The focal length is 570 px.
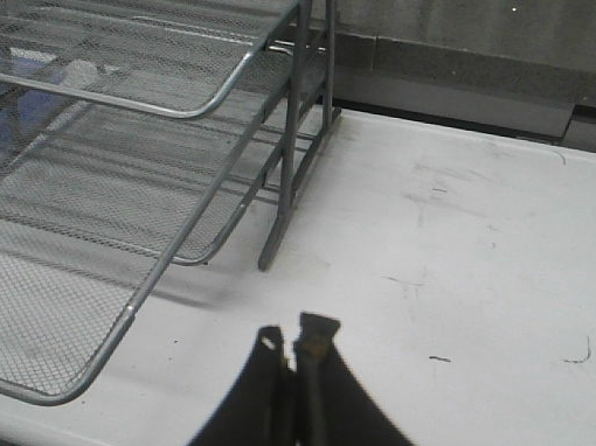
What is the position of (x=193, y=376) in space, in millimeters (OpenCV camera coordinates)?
(-72, 105, 396)

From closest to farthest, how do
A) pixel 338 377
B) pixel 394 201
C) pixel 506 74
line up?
1. pixel 338 377
2. pixel 394 201
3. pixel 506 74

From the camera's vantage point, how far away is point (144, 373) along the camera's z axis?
39.4cm

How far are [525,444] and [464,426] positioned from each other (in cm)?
3.8

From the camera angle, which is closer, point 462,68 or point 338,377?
point 338,377

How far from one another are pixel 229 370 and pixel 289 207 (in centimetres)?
16.8

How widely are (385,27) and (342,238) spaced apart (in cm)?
27.5

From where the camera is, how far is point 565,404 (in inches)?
15.74

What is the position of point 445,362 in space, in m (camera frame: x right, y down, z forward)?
(0.106, 0.100, 0.419)

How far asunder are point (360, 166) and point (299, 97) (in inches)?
6.57

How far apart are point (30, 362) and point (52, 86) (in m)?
0.187

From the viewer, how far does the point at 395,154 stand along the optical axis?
63.1cm

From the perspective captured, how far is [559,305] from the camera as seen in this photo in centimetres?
47.1

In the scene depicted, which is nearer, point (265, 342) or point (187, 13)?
point (265, 342)

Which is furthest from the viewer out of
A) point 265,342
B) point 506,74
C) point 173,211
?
point 506,74

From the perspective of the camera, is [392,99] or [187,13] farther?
[392,99]

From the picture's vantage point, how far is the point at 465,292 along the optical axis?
476 mm

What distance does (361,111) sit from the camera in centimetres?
70.6

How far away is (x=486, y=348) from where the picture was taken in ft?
1.418

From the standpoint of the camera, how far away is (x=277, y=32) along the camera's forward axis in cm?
39.3

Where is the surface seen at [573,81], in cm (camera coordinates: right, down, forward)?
(28.7, -14.9, 61.1)

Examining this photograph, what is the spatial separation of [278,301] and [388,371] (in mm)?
100

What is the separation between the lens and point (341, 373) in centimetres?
9.2
